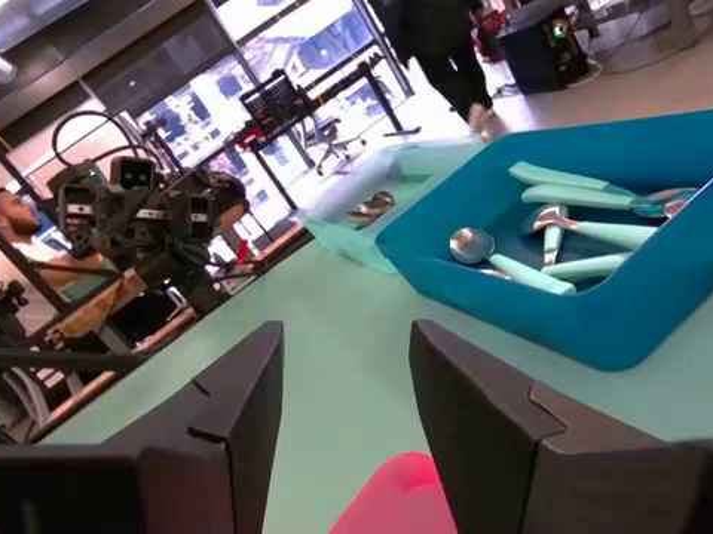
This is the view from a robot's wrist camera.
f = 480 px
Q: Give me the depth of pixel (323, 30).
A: 379.1 cm
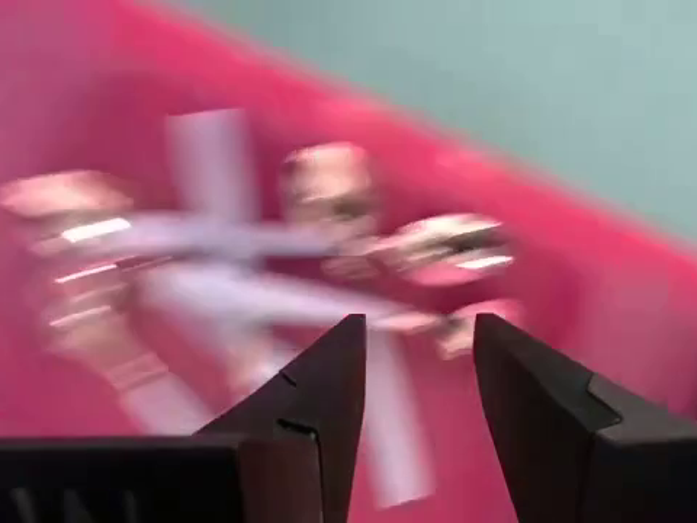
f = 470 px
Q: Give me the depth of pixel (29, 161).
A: 19.4 cm
